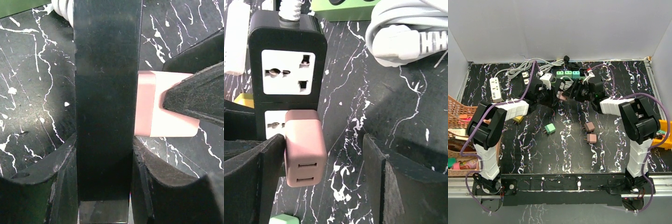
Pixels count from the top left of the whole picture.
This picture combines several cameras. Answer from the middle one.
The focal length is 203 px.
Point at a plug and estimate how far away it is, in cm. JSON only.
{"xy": [304, 147], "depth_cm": 13.5}
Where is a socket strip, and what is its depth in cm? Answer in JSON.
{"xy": [286, 42], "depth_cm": 12.2}
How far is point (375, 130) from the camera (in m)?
0.20
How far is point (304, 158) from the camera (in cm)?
13.3
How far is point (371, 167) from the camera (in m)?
0.10
